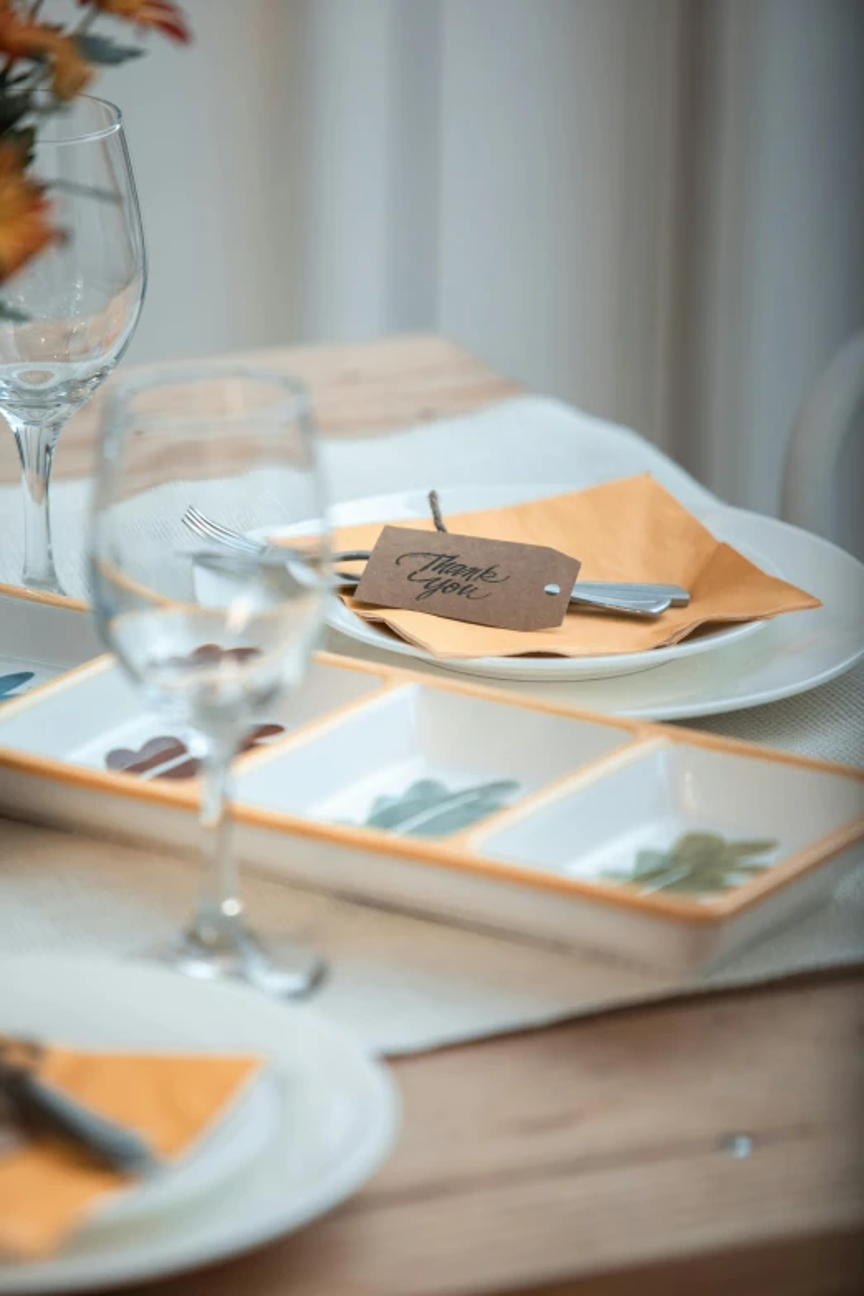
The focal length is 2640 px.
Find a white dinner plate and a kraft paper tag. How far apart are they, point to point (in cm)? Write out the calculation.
White dinner plate: pixel (489, 667), depth ~ 94.1 cm
Kraft paper tag: pixel (469, 578), depth ~ 100.3 cm
Difference in the image plane ~ 3.4 cm
Depth difference = 100.3 - 94.1 = 6.2 cm
Distance = sqrt(difference in the image plane**2 + depth difference**2) = sqrt(3.4**2 + 6.2**2) = 7.1 cm
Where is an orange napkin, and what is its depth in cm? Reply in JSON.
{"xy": [603, 553], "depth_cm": 107.6}
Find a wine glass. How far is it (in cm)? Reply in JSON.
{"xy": [194, 623], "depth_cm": 77.1}
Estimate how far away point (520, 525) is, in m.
1.093
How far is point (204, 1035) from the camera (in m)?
0.729
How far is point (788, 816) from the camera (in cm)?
83.9
